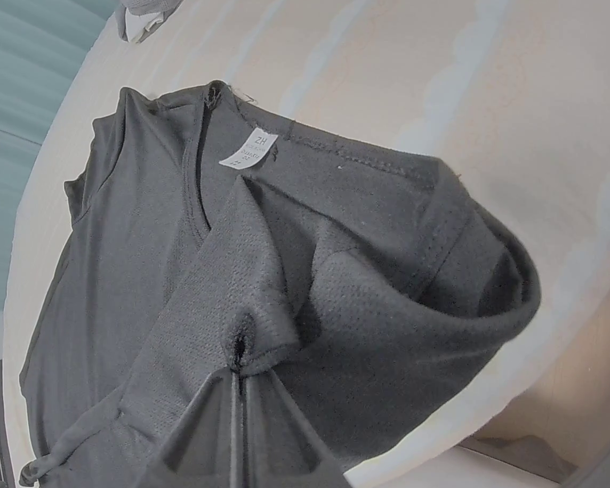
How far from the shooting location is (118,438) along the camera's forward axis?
14.8cm

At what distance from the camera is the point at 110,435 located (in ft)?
0.510

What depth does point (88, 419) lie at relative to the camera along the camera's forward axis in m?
0.170

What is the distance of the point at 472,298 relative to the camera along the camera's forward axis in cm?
8.6

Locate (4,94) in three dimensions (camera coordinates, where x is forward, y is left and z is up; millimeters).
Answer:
(741, 1488, 775)

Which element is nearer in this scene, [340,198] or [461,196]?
[461,196]

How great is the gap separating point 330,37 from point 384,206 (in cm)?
11.1

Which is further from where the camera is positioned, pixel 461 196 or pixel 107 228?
pixel 107 228

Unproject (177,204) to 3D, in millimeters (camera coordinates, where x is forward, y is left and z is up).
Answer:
(170, 84, 26)

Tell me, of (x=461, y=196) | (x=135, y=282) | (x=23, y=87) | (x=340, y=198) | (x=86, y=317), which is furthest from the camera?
(x=23, y=87)

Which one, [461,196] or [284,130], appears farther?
[284,130]

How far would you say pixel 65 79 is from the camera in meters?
0.940

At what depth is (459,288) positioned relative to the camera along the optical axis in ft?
0.284

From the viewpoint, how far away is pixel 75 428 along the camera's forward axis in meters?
0.173

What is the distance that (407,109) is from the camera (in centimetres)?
11.2

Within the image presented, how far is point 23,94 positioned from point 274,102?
66.89 inches

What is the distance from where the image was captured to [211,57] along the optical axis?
0.199 meters

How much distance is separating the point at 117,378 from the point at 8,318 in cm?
92.5

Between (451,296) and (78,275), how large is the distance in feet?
1.092

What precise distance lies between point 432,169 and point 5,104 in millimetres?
1834

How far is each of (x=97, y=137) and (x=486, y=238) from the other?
0.416 meters

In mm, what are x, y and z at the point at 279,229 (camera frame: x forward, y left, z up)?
(122, 11, 6)

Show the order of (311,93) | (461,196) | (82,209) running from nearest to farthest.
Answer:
(461,196) < (311,93) < (82,209)
